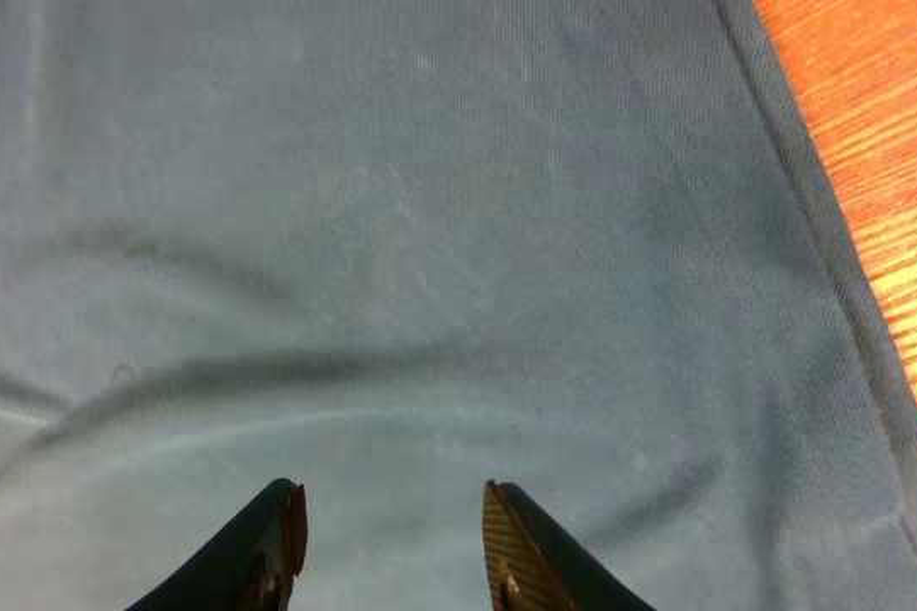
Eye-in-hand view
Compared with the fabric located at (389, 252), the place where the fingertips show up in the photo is lower.
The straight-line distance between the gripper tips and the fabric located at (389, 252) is 110 mm.
